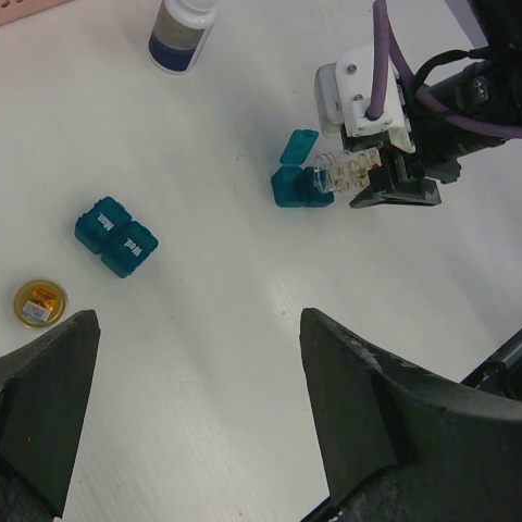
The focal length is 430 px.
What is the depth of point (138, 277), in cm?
35.0
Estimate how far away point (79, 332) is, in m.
0.125
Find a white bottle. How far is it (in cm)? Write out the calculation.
Position in the image: (183, 26)
Opposite edges: (156, 24), (204, 40)
Size in the image = sqrt((204 - 156)**2 + (40 - 24)**2) = 51 px
Actual size ~ 4.6 cm
Distance = focal length * actual size / size in the image = 430 * 4.6 / 51 = 38.8 cm
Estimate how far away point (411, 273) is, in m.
0.460
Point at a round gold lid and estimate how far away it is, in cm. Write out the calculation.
Position in the image: (40, 298)
Opposite edges: (13, 303), (65, 303)
Size in the image = 65 - 13 = 52 px
Actual size ~ 3.5 cm
Distance = focal length * actual size / size in the image = 430 * 3.5 / 52 = 28.9 cm
